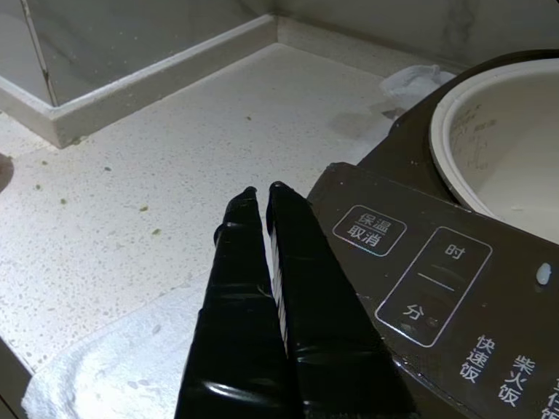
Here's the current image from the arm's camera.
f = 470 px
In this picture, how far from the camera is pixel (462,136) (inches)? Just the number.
12.9
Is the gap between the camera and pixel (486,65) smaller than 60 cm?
yes
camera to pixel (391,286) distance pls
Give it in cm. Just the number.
15.9
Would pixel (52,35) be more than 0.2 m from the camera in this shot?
yes
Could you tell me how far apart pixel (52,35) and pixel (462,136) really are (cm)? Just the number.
43.6
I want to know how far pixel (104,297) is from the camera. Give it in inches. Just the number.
15.4
